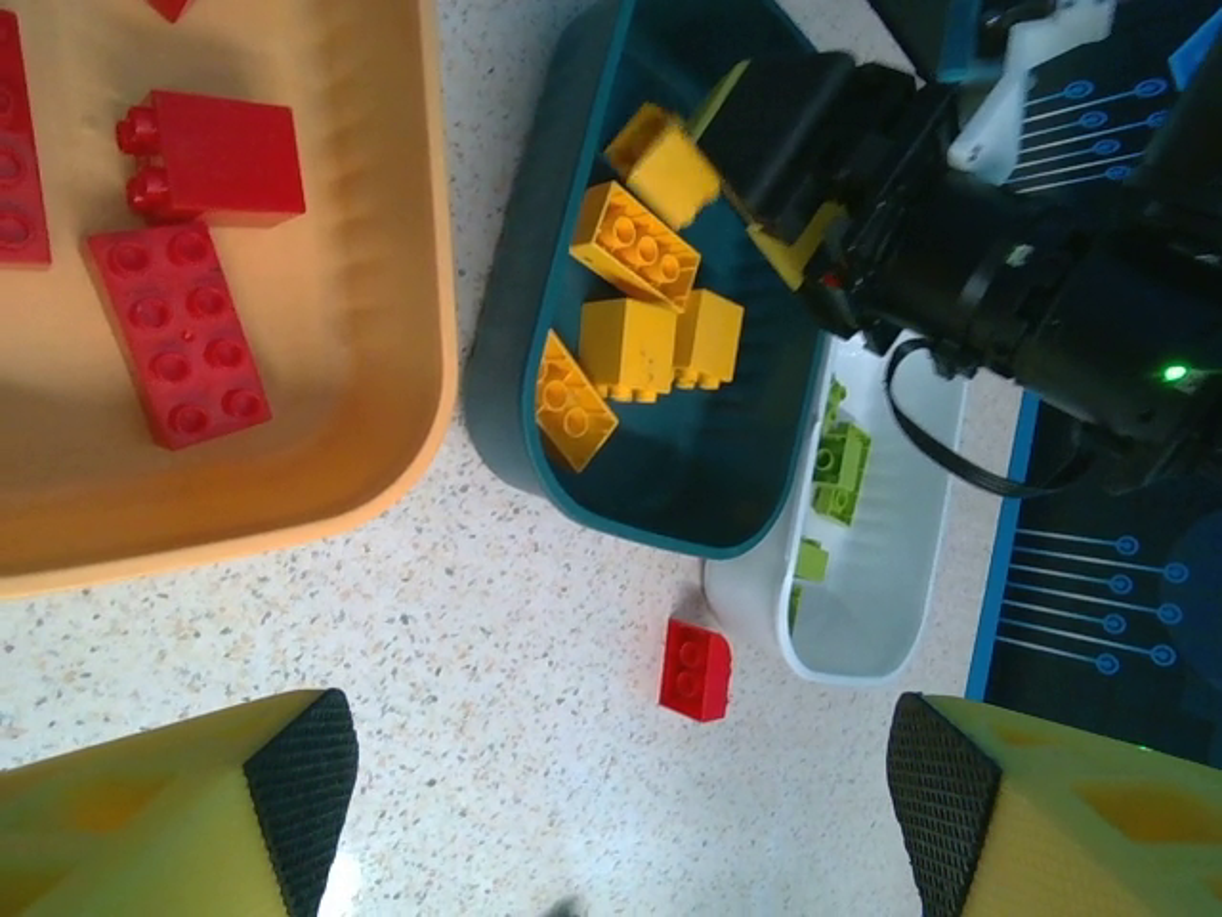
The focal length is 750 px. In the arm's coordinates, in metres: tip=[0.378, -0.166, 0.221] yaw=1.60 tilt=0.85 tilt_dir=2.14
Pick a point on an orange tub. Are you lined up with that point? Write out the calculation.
Orange tub: at (411, 383)
Going straight down, the gripper lands at: (250, 558)
Gap right in the image ≈ 0.056 m
Gap up in the image ≈ 0.047 m
Image right, in the arm's axes = (cos(yaw), sin(yaw)) = (cos(1.60), sin(1.60)) = (-0.029, 1.000)
Image up, in the arm's axes = (-sin(yaw), cos(yaw)) = (-1.000, -0.029)
Move = gap right × image right + gap up × image up = 0.056 × (-0.029, 1.000) + 0.047 × (-1.000, -0.029) = (-0.049, 0.055) m
New position = tip + move = (0.378, -0.166) + (-0.049, 0.055) = (0.329, -0.111) m
Distance to move = √((-0.049)² + 0.055²) = 0.074 m
Lined up (within 0.02 m)? 0.074 ≥ 0.02, so no
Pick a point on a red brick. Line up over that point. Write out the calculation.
Red brick: at (697, 669)
Going straight down, the gripper lands at: (250, 558)
Gap right in the image ≈ 0.232 m
Gap up in the image ≈ -0.100 m
Image right, in the arm's axes = (cos(yaw), sin(yaw)) = (cos(1.60), sin(1.60)) = (-0.029, 1.000)
Image up, in the arm's axes = (-sin(yaw), cos(yaw)) = (-1.000, -0.029)
Move = gap right × image right + gap up × image up = 0.232 × (-0.029, 1.000) + (-0.100) × (-1.000, -0.029) = (0.093, 0.235) m
New position = tip + move = (0.378, -0.166) + (0.093, 0.235) = (0.471, 0.069) m
Distance to move = √(0.093² + 0.235²) = 0.253 m
Lined up to begin with (within 0.02 m)? 0.253 ≥ 0.02, so no
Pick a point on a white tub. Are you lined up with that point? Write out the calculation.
White tub: at (860, 633)
Going straight down, the gripper lands at: (250, 558)
Gap right in the image ≈ 0.376 m
Gap up in the image ≈ -0.108 m
Image right, in the arm's axes = (cos(yaw), sin(yaw)) = (cos(1.60), sin(1.60)) = (-0.029, 1.000)
Image up, in the arm's axes = (-sin(yaw), cos(yaw)) = (-1.000, -0.029)
Move = gap right × image right + gap up × image up = 0.376 × (-0.029, 1.000) + (-0.108) × (-1.000, -0.029) = (0.097, 0.379) m
New position = tip + move = (0.378, -0.166) + (0.097, 0.379) = (0.475, 0.213) m
Distance to move = √(0.097² + 0.379²) = 0.391 m
Lined up (within 0.02 m)? 0.391 ≥ 0.02, so no
